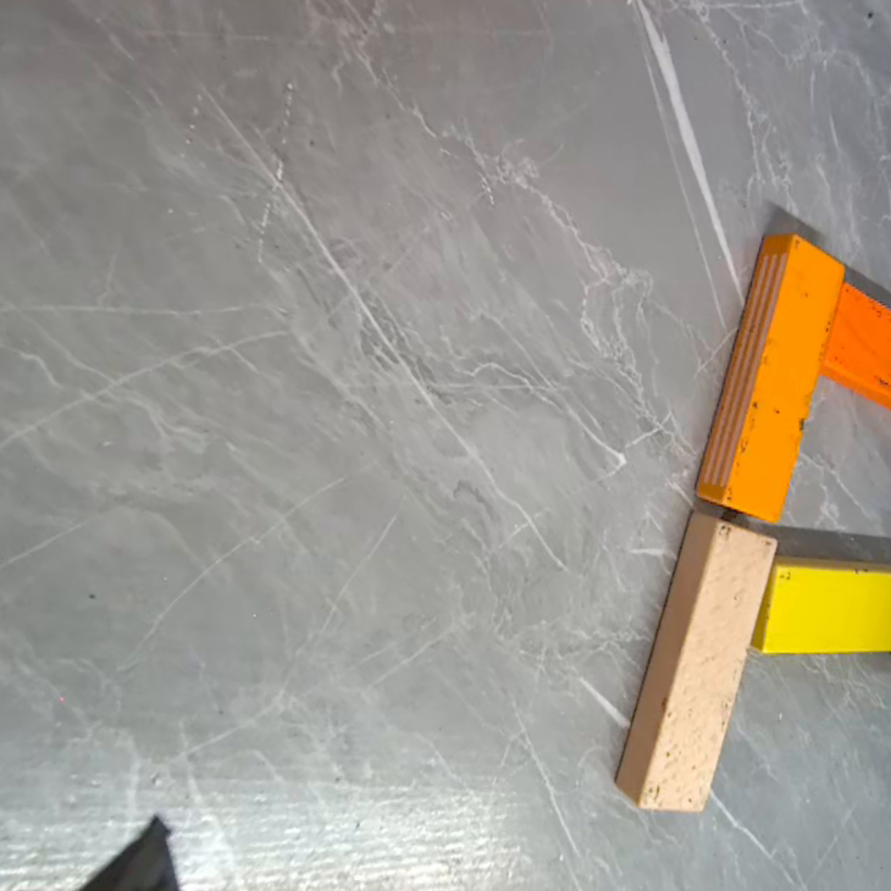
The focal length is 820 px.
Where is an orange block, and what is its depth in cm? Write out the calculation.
Pixel: (793, 287)
Endpoints: (736, 508), (808, 243)
Apparent span = sqrt((808 - 736)**2 + (508 - 243)**2) = 275 px
Actual span ~ 8.6 cm
Distance from the camera = focal length * actual span / apparent span = 820 * 8.6 / 275 = 25.6 cm
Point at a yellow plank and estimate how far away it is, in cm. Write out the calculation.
Pixel: (834, 607)
Endpoints: (838, 652), (842, 563)
Apparent span = sqrt((842 - 838)**2 + (652 - 563)**2) = 89 px
Actual span ~ 3.1 cm
Distance from the camera = focal length * actual span / apparent span = 820 * 3.1 / 89 = 28.6 cm
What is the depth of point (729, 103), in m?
0.266
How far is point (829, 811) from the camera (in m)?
0.329
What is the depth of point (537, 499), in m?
0.242
